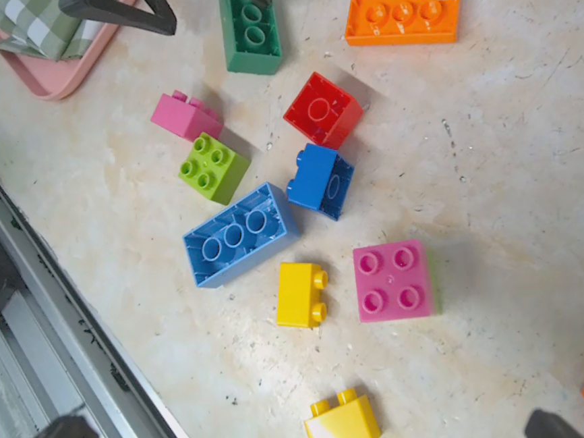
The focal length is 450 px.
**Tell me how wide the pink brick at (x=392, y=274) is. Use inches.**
1.3 in

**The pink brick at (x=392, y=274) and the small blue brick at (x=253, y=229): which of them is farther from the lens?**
the small blue brick

